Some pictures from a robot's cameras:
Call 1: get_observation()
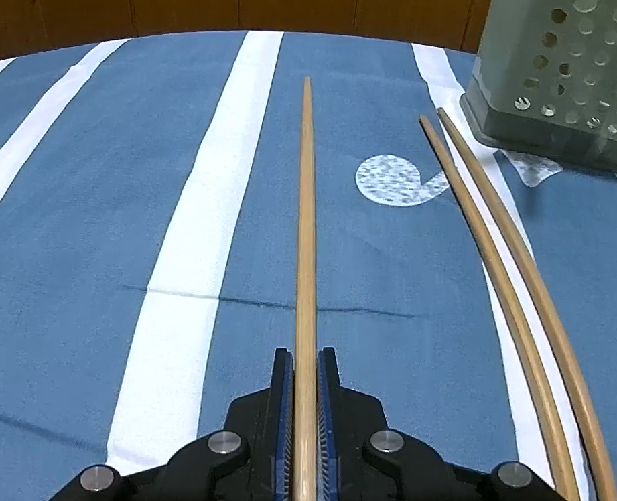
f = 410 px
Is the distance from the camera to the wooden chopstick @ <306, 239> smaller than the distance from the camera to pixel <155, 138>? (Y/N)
Y
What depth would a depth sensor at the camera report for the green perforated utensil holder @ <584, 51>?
about 16.5 centimeters
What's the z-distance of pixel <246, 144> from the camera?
about 20.2 centimeters
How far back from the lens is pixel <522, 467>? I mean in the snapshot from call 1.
about 6.3 centimeters
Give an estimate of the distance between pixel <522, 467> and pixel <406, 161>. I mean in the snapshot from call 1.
about 16.4 centimeters
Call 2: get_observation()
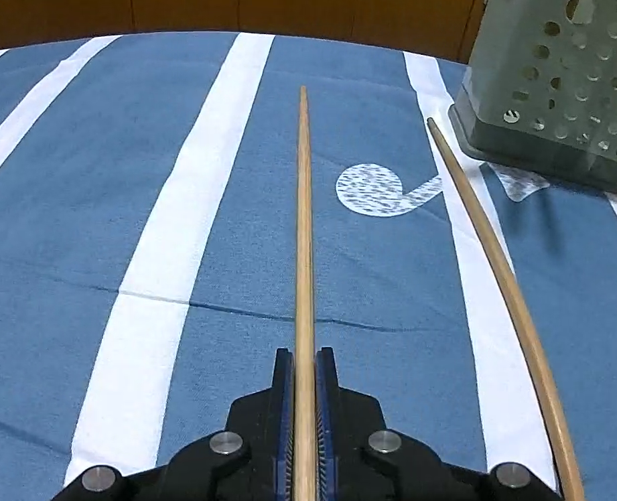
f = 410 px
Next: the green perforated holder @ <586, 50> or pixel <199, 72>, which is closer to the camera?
the green perforated holder @ <586, 50>
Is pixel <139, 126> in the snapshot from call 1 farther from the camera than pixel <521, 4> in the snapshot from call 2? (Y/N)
Y
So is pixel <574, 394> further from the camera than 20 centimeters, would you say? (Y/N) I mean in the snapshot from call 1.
N
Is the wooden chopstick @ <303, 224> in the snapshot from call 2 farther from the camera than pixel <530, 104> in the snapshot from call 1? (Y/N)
N
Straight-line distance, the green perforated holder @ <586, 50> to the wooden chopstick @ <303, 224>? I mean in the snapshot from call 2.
about 17.2 centimeters
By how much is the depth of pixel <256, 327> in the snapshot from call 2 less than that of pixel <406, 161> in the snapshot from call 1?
6.4 centimeters
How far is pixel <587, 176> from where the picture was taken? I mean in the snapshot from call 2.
about 22.2 centimeters
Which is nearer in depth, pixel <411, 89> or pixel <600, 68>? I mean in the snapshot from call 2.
pixel <600, 68>
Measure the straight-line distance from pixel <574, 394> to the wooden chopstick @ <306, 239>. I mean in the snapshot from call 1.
about 12.0 centimeters
